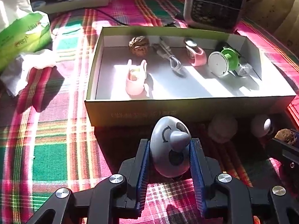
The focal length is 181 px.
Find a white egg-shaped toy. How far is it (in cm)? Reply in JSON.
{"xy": [169, 150], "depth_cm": 11.2}
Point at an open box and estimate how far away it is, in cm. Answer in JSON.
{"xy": [189, 108], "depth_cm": 16.2}
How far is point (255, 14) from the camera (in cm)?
68.8
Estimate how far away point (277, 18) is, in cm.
63.5
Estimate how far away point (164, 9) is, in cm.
41.3
